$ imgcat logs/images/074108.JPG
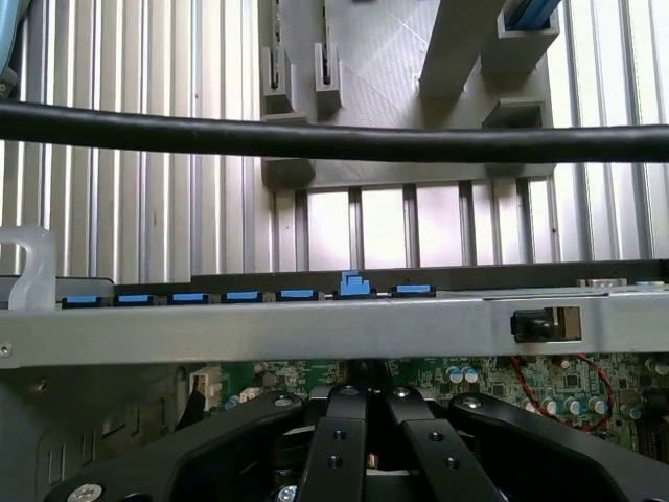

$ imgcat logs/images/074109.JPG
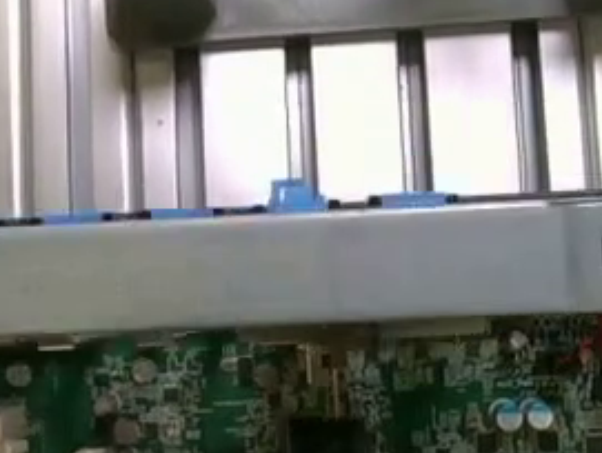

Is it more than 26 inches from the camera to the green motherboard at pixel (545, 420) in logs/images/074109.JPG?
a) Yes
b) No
b)
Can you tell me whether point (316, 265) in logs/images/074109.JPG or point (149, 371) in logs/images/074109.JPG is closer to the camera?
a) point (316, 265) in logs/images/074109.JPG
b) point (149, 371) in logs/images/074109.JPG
a)
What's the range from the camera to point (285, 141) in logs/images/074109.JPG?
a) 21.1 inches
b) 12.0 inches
b)
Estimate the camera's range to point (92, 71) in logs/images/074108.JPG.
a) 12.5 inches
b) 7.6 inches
a)
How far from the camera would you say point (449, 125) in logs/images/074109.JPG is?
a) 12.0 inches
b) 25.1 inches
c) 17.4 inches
a)
